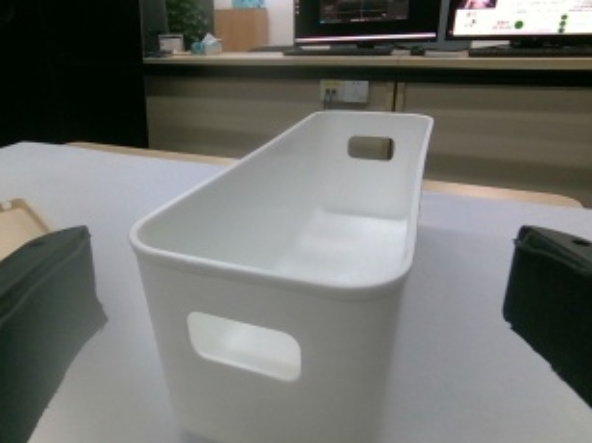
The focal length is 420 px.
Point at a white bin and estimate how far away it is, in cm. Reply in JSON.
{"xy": [274, 253], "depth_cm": 30.4}
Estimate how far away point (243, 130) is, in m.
1.73
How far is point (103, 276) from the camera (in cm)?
30.9
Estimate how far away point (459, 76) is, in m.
1.05
